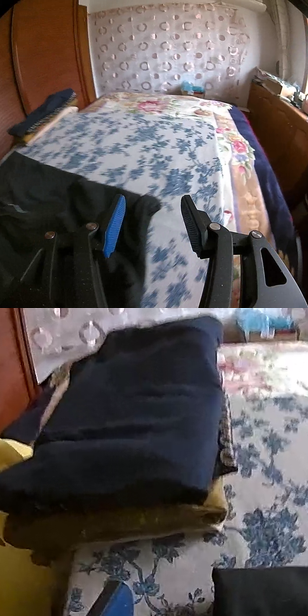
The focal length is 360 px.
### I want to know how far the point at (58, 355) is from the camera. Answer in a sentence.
The camera depth at the point at (58, 355) is 2046 millimeters.

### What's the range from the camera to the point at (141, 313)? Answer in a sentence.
Looking through the camera, the point at (141, 313) is about 1920 millimeters away.

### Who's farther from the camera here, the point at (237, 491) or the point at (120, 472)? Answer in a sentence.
When the point at (237, 491) and the point at (120, 472) are compared by camera distance, the farther is the point at (237, 491).

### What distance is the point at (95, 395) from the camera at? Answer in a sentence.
The estimated depth of the point at (95, 395) from the camera is 314 millimeters.

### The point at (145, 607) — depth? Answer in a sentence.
In this image, the depth of the point at (145, 607) is roughly 211 millimeters.

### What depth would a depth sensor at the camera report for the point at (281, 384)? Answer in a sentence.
The point at (281, 384) has a depth from the camera of 1060 millimeters.

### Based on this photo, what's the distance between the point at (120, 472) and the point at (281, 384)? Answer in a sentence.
distance from the point at (120, 472) to the point at (281, 384) is roughly 961 millimeters

